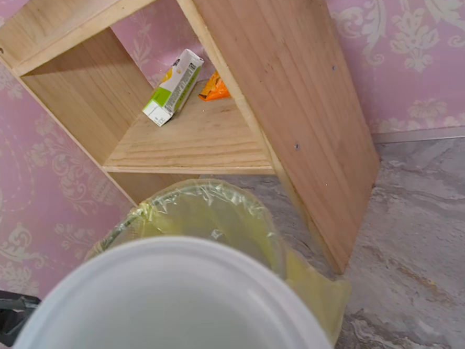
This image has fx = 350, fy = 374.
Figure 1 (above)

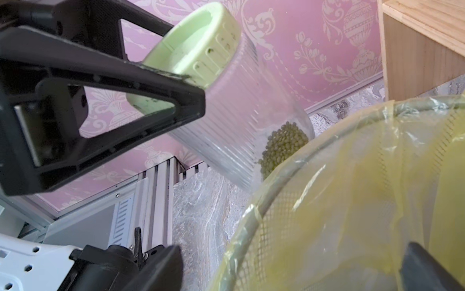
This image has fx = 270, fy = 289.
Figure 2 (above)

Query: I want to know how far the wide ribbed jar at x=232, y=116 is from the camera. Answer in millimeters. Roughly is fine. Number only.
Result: 171
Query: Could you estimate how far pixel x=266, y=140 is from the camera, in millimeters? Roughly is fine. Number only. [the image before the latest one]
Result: 381
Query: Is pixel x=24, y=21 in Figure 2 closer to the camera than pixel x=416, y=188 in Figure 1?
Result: yes
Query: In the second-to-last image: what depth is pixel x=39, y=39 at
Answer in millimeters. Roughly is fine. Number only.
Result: 547
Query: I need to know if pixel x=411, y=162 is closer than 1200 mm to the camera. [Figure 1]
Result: yes
